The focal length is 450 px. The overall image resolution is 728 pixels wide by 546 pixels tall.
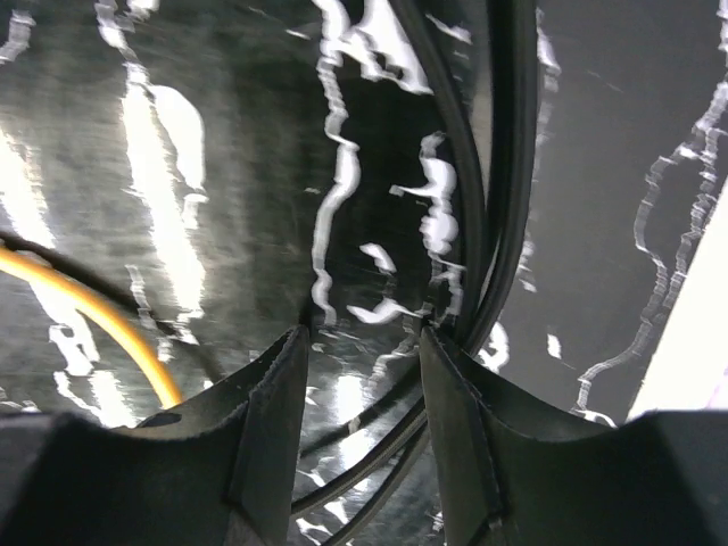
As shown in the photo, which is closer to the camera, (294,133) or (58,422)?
(58,422)

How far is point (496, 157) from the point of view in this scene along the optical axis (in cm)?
11.9

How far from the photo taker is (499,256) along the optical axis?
0.132 m

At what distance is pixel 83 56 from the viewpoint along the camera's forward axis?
0.355ft

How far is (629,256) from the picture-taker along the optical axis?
0.438ft

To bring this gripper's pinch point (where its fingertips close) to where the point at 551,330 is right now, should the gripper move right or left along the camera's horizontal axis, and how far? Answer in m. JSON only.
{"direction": "right", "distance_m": 0.063}

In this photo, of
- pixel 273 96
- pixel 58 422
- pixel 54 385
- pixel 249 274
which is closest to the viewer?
pixel 58 422

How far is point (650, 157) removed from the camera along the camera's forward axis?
0.118 metres

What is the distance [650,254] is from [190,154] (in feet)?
0.448

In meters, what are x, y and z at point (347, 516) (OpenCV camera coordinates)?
(-0.010, 0.113, 0.209)

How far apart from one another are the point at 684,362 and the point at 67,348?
0.219 metres

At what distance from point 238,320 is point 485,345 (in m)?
0.084

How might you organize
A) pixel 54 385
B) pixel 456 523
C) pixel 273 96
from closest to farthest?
pixel 456 523
pixel 273 96
pixel 54 385

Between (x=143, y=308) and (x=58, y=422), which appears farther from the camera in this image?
(x=143, y=308)

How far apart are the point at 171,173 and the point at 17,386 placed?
115 millimetres

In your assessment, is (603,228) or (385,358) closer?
(603,228)

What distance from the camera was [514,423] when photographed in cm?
7.0

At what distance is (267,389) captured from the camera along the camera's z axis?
3.61 inches

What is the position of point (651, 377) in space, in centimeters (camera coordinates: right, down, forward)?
(10.2, 3.6, 15.9)

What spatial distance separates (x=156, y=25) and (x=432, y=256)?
0.093 m

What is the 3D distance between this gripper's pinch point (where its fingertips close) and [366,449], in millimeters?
62

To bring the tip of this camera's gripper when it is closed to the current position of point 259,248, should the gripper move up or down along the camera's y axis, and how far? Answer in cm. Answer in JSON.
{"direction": "up", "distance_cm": 2.8}

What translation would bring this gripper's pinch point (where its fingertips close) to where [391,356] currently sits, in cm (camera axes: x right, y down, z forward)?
(1.0, 0.8, 0.7)

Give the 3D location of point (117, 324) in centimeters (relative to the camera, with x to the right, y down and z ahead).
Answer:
(-8.2, 1.5, 14.4)

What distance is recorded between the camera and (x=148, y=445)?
43mm

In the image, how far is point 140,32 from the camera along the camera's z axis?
0.345ft

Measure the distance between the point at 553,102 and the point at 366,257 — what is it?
6.5 cm
